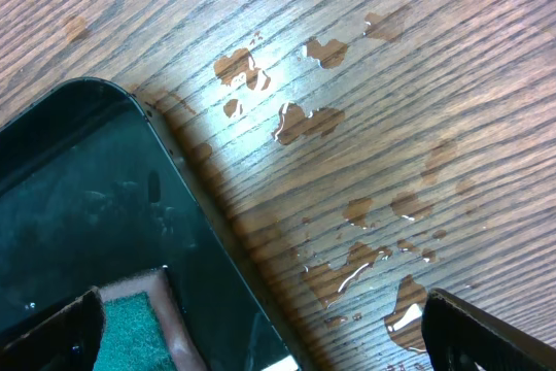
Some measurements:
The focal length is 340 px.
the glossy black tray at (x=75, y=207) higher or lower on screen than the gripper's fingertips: Higher
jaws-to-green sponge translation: Left: 6 centimetres; down: 6 centimetres; forward: 4 centimetres
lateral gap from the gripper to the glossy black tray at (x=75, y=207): Left: 10 centimetres
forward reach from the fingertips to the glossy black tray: 8 centimetres
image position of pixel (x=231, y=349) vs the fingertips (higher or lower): Lower
